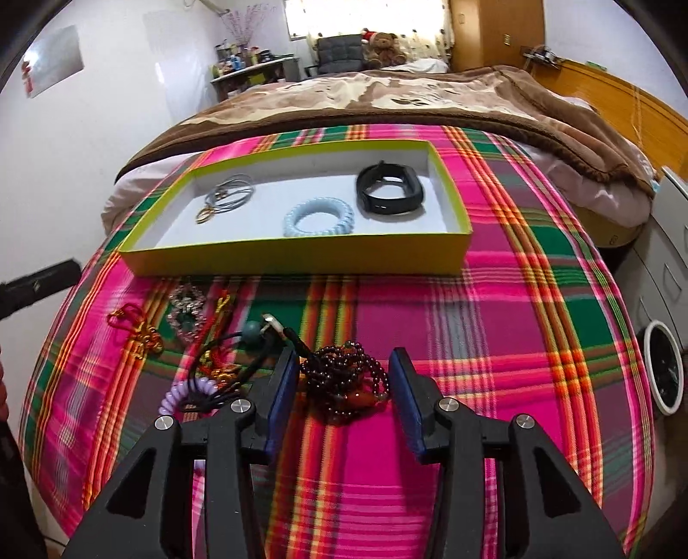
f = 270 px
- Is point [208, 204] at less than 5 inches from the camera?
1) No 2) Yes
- 1
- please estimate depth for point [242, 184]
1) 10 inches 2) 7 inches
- 1
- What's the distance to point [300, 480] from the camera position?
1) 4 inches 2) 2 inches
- 1
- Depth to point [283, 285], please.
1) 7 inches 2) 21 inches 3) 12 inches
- 1
